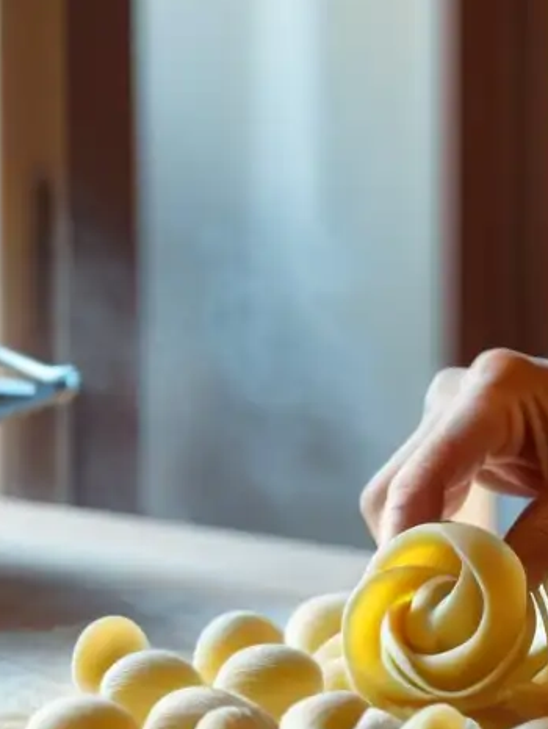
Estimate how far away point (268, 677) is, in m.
1.114
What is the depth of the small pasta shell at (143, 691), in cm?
111.2
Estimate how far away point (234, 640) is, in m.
1.180
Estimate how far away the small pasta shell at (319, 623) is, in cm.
121.4
